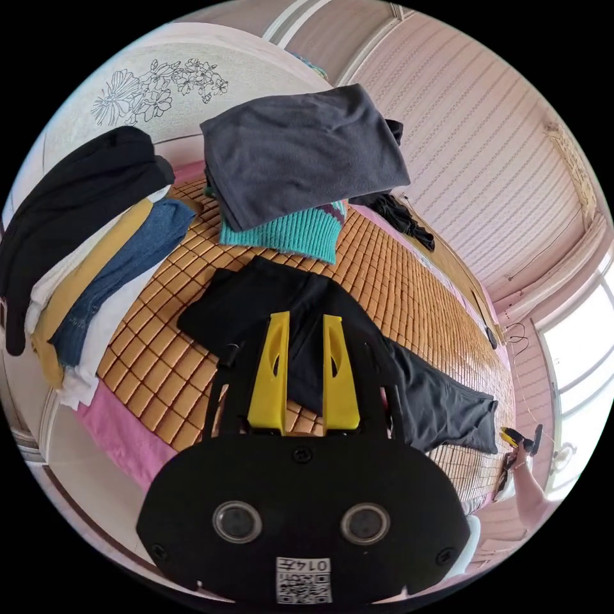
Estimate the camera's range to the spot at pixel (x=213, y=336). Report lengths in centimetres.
20.8 centimetres.
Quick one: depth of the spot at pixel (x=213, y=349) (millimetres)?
203 millimetres.
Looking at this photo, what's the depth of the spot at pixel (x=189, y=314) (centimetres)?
20.8 centimetres.
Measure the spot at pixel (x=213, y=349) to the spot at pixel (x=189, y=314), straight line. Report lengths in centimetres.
5.9 centimetres.
